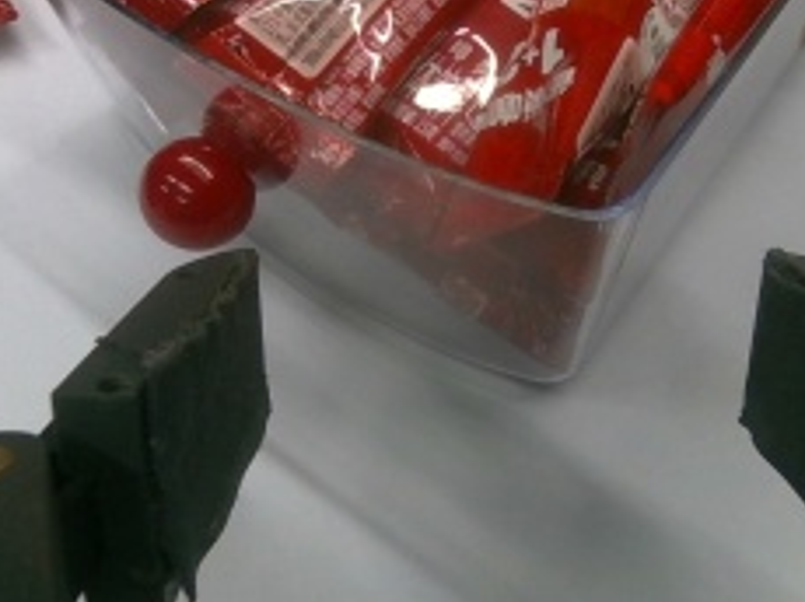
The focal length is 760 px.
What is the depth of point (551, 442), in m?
0.13
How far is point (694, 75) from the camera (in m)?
0.09
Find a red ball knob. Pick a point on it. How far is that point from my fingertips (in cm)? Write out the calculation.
Where the fingertips would meet: pixel (496, 289), depth ≈ 11.2 cm
Red ball knob: pixel (197, 194), depth ≈ 11.4 cm
Ahead = object depth - fingertip depth = 11.4 - 11.2 = 0.2 cm
Right of the fingertips ≈ -4.4 cm
Down from the fingertips ≈ -1.4 cm
Total distance = √(ahead² + right² + down²) = √(0.2² + (-4.4)² + (-1.4)²) = 4.6 cm
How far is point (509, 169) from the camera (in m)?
0.10
